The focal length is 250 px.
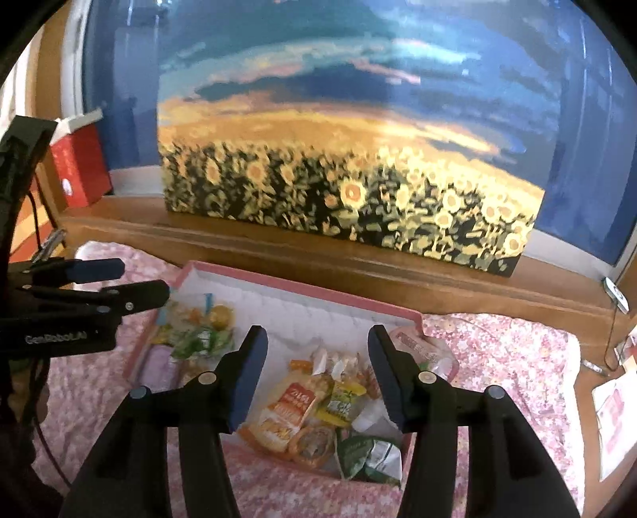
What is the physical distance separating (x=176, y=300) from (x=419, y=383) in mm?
269

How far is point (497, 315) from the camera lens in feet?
0.789

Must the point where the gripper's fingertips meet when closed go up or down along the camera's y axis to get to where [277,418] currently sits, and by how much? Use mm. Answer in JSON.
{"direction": "down", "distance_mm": 90}

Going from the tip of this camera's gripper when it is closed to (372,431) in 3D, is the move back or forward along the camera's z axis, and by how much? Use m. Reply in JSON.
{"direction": "forward", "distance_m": 0.035}

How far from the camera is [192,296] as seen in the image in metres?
0.266

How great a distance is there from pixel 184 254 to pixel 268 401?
21.6 centimetres

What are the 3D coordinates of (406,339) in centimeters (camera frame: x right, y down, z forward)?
(7.5, 6.1, 19.4)

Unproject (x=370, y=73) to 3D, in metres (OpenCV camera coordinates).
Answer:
(0.047, -0.181, 0.172)

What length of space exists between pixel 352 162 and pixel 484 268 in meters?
0.196

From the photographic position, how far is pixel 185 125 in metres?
0.238

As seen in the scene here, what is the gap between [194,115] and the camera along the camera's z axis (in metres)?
0.229

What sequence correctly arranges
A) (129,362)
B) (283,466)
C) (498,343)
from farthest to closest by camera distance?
(498,343) → (129,362) → (283,466)

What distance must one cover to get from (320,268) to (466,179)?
0.592 ft

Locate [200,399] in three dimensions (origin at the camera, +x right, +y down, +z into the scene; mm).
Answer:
(-38, 43, 64)

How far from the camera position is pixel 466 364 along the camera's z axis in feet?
0.745

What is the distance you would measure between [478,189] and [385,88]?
13.6 centimetres

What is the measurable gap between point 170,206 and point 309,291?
24.9 cm

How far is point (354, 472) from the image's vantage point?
13.3 centimetres

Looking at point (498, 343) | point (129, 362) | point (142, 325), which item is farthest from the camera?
point (142, 325)

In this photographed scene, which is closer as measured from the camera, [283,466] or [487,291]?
[283,466]

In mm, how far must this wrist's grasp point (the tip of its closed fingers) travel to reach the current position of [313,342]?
122

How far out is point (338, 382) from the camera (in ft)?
0.655

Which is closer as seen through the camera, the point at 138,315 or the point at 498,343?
the point at 498,343

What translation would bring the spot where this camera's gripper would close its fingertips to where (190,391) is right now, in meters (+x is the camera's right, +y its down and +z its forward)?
(-0.045, 0.005, -0.062)

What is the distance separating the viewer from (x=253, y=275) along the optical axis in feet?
0.876

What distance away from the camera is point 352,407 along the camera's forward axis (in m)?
0.186
